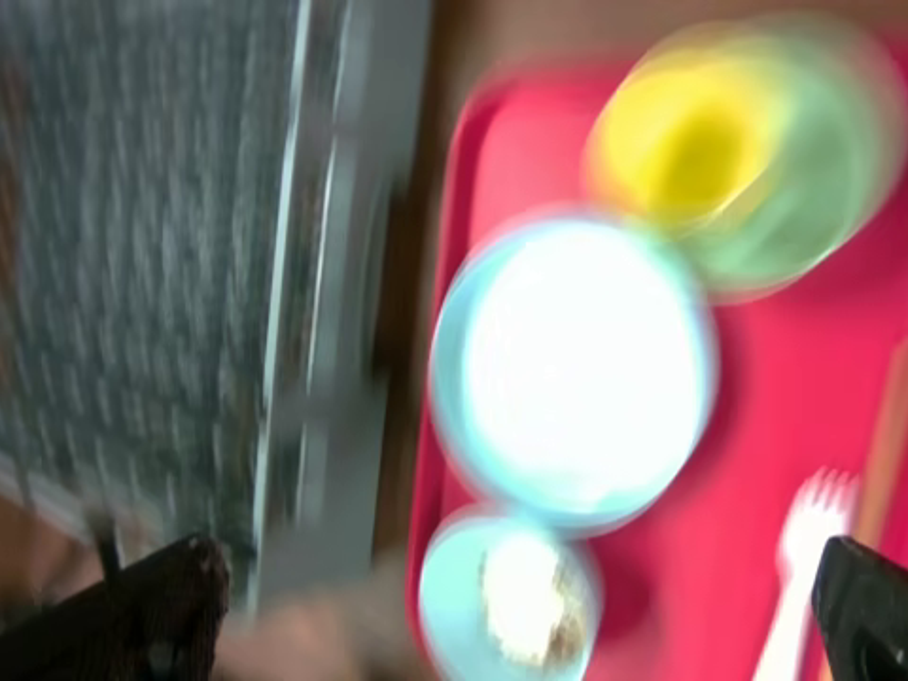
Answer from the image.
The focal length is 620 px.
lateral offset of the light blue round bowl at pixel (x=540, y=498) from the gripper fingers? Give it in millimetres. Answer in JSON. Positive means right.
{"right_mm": 11}

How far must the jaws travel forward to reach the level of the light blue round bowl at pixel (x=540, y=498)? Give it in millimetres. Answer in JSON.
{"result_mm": 242}

